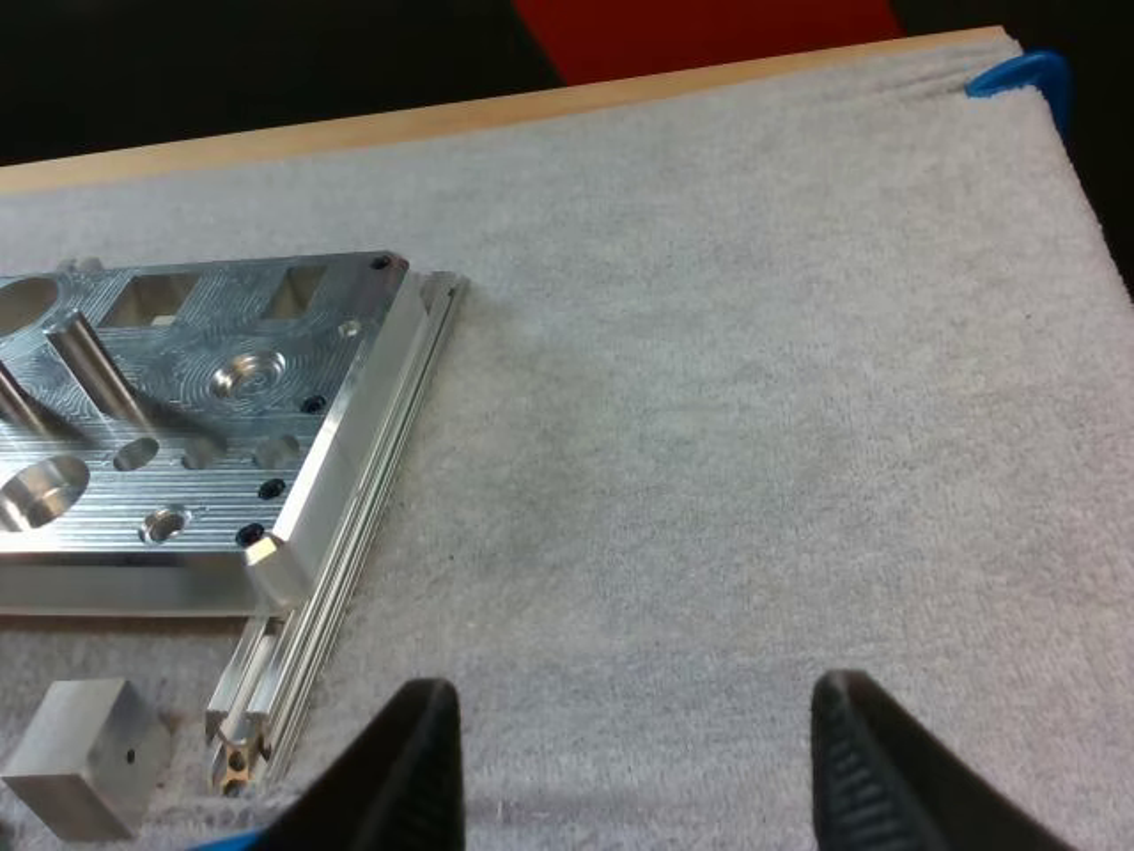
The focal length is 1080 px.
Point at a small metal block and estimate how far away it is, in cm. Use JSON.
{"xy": [80, 752], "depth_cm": 35.8}
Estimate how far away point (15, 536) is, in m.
0.416
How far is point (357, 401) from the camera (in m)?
0.445
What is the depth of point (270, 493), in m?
0.406
